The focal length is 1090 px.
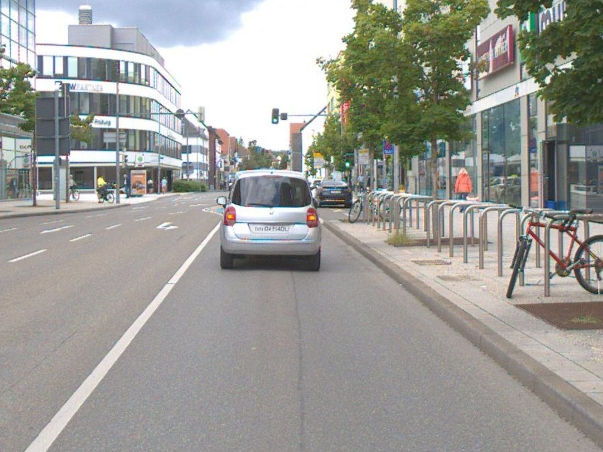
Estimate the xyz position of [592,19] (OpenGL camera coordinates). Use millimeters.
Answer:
(2758, 1866, -10339)

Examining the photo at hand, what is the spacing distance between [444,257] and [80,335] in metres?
9.58

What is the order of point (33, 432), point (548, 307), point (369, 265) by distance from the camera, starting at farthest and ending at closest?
point (369, 265)
point (548, 307)
point (33, 432)

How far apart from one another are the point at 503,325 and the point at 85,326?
4211 mm

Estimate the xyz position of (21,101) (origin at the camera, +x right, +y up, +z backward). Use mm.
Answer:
(-12524, 5322, -48445)

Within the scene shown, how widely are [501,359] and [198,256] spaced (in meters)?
12.1

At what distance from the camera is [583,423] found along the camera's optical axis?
6970 millimetres

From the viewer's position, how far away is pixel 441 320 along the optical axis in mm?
11915

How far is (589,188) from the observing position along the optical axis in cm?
2886

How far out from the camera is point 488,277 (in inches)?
606

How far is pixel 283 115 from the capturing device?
7626 centimetres

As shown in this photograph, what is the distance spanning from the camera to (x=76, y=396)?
7.56m

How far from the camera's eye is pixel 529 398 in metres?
7.90

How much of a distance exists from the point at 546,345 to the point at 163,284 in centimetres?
730

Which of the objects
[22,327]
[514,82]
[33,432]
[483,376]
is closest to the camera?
[33,432]

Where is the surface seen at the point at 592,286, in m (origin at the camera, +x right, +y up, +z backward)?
(3.44, -0.68, -13.03)

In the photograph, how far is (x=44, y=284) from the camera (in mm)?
15661

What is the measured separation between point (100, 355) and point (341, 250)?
46.2 ft

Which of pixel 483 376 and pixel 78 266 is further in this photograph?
pixel 78 266

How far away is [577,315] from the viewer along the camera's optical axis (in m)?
11.1

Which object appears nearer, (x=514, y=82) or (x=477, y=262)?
(x=477, y=262)

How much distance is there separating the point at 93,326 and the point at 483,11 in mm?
12564

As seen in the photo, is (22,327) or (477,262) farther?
(477,262)
